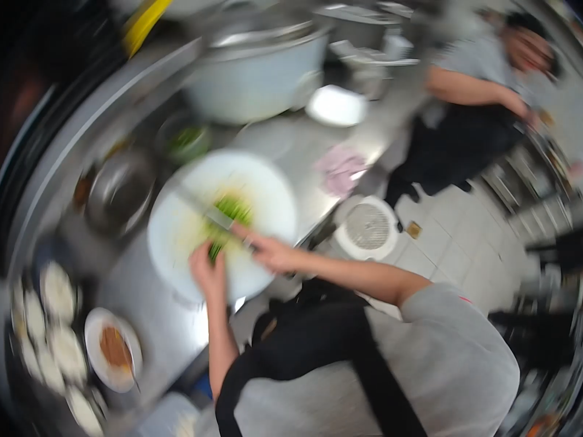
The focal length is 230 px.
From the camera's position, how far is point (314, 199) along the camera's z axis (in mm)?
514

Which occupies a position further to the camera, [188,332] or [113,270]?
[113,270]

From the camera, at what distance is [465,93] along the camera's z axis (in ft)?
1.62

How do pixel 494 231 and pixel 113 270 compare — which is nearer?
pixel 113 270

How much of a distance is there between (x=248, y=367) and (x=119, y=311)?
20.55 inches

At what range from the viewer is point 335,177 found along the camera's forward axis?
53.3 centimetres

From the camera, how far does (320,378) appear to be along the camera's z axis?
175 millimetres

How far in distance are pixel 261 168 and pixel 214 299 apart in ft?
1.04

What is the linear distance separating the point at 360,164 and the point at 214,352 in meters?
0.56

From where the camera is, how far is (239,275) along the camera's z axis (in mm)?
471

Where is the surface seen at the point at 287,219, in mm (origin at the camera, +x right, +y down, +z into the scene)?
(-9, 2, 503)

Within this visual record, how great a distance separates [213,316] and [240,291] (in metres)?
0.10

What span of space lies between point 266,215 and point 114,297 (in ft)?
1.72

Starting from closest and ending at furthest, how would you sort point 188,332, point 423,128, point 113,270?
1. point 188,332
2. point 113,270
3. point 423,128

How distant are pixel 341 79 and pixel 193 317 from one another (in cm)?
80.8

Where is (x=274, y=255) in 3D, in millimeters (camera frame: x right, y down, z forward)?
(-32, 68, 414)

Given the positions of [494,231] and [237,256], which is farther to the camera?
[494,231]

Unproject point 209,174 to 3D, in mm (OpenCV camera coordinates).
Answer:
(-204, -109, 522)

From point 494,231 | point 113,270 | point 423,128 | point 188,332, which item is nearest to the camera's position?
point 188,332

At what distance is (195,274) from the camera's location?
41.9 cm

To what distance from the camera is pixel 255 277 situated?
466 millimetres

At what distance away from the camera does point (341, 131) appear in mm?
615

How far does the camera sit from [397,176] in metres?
1.15
